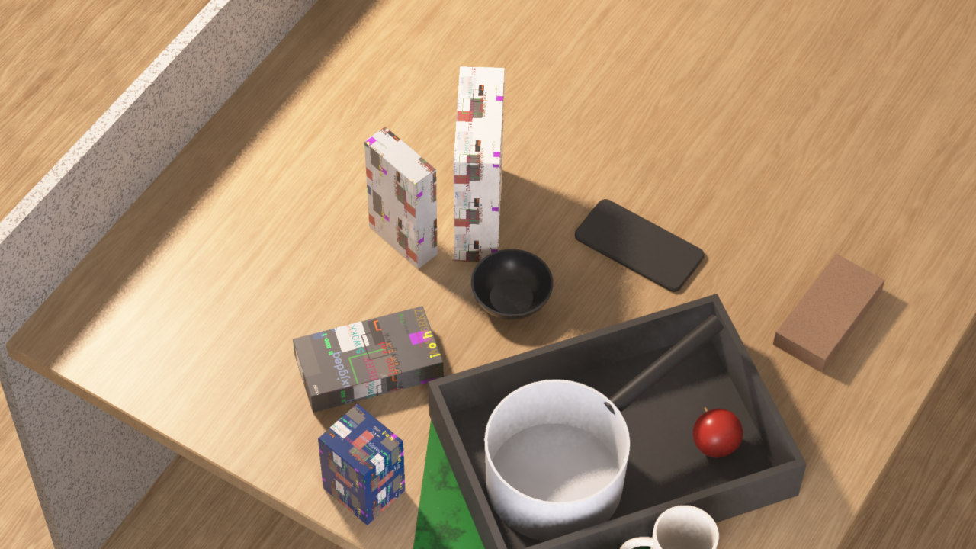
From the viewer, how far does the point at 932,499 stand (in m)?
3.308

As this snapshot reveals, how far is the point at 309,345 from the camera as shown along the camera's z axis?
104.91 inches

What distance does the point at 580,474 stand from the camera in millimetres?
2597

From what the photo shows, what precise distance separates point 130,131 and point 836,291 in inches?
36.19

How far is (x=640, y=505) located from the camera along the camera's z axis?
257.8cm

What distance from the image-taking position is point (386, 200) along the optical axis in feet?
8.947

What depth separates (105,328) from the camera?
8.930 ft

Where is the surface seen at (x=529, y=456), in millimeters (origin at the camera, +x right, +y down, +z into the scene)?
(50, 221, 2611)

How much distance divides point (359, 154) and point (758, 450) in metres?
0.680

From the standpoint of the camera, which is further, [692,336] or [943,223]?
[943,223]

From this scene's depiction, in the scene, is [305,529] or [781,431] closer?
[781,431]

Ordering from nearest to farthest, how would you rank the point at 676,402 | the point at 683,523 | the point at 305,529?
1. the point at 683,523
2. the point at 676,402
3. the point at 305,529

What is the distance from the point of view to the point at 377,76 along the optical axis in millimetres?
2967

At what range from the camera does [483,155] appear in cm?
262.4

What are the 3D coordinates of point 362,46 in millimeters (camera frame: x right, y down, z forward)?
(-175, -318, 2999)

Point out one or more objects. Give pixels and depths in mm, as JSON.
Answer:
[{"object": "box", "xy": [478, 162], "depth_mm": 2618}]

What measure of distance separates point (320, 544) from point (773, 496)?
0.917 m

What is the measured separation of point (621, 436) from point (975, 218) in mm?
619
